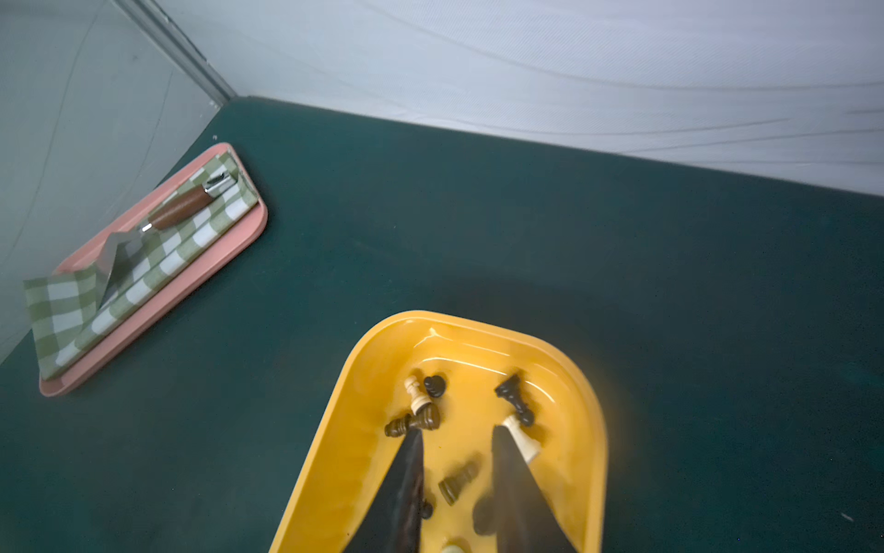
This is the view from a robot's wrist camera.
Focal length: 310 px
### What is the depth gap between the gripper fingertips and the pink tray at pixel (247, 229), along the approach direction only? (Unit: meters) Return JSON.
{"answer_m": 0.301}

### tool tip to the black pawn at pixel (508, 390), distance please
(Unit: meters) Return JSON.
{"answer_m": 0.137}

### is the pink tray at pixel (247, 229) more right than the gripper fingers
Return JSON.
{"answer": false}

